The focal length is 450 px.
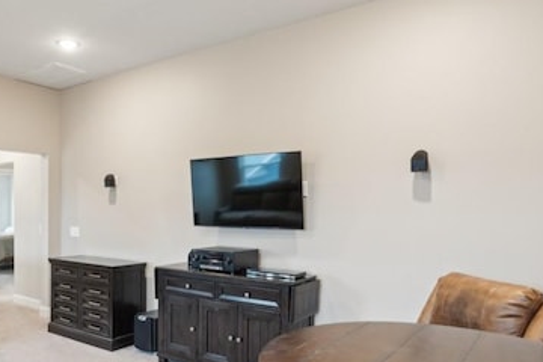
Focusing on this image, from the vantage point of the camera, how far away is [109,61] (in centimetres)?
469

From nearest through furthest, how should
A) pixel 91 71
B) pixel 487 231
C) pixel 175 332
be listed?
pixel 487 231
pixel 175 332
pixel 91 71

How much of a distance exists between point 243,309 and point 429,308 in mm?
1379

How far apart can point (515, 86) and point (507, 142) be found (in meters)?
0.34

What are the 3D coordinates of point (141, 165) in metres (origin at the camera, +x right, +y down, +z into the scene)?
(-1.45, -0.17, 4.87)

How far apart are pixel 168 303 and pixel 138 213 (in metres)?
1.32

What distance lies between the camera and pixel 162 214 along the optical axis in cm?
468

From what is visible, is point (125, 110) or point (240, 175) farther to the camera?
point (125, 110)

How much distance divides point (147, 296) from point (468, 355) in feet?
12.2

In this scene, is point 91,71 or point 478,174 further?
point 91,71

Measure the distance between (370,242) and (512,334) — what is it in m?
1.28

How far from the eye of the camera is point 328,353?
158 centimetres

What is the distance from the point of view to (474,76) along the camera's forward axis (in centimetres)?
330

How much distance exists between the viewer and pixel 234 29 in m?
4.07

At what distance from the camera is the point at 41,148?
5.38 metres

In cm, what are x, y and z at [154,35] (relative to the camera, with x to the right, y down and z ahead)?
(-107, -131, 408)

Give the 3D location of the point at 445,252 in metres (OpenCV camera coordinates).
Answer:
(1.15, 0.50, 3.31)

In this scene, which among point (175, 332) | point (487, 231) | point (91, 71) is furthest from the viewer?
point (91, 71)

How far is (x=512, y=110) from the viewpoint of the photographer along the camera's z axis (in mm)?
3183

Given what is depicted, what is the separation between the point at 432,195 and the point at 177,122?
2517mm

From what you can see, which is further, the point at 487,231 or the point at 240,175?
the point at 240,175

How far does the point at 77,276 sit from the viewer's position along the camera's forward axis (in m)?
4.56

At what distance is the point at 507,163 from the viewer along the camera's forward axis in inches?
125
